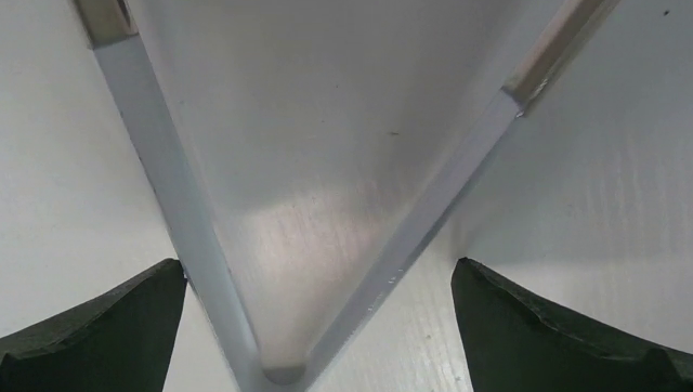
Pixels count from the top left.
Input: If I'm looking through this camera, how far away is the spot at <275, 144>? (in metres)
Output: ~0.144 metres
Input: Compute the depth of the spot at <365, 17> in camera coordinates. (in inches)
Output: ~4.9 inches
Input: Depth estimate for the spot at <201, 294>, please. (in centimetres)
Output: ~16.9 centimetres
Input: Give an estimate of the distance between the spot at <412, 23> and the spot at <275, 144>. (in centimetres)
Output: ~5.3 centimetres
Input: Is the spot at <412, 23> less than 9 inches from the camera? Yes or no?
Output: yes
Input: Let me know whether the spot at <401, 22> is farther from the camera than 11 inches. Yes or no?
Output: no
